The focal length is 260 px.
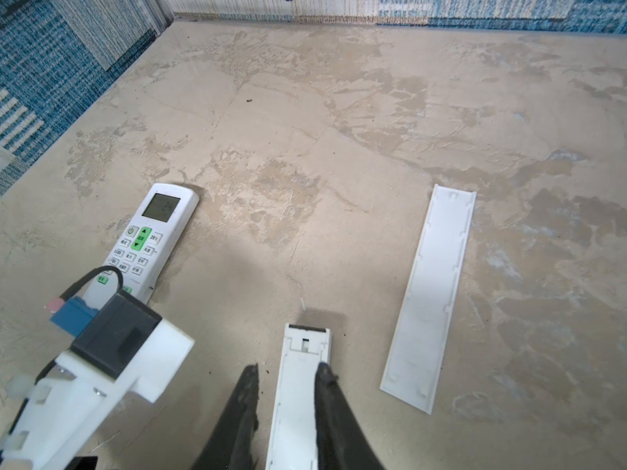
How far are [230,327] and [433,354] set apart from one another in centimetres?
14.2

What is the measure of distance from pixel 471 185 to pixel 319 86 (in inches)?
7.62

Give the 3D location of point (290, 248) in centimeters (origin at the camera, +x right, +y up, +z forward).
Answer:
(-2.0, -1.1, 22.4)

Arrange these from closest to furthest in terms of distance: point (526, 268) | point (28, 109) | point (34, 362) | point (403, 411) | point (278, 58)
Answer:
point (403, 411), point (526, 268), point (34, 362), point (278, 58), point (28, 109)

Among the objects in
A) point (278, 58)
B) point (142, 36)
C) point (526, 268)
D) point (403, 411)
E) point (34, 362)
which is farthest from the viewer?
point (142, 36)

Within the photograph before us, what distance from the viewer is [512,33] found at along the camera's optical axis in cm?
29.8

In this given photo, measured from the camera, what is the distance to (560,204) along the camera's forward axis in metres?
0.21

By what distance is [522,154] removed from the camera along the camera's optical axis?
0.757ft

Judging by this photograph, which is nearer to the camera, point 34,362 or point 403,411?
point 403,411

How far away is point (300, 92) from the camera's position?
312 mm

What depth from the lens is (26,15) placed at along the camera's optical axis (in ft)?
1.15

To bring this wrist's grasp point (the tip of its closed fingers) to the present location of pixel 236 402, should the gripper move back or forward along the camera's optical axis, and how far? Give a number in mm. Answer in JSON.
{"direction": "back", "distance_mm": 21}

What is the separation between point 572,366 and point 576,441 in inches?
1.37

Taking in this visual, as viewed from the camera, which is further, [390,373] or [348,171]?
[348,171]

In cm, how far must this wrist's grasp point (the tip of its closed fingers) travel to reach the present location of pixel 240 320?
11.9

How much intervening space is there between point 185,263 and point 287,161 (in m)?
0.14

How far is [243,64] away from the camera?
36.1cm

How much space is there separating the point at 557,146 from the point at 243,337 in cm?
28.1

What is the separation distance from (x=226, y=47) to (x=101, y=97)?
0.22m

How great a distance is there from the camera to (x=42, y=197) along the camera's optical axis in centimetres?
31.1

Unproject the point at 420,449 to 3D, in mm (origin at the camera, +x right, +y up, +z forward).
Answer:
(59, -113, 158)

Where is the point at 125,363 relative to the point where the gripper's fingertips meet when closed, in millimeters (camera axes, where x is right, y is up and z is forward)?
(-76, -6, 19)

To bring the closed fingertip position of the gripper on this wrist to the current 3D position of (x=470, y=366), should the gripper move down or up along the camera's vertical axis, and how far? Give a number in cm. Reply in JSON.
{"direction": "down", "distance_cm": 2.5}

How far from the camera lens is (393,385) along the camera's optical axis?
0.17 meters

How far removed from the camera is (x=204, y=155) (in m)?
0.29

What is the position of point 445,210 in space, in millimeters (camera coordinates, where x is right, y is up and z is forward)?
(101, 18, 217)

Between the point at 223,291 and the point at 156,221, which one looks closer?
the point at 223,291
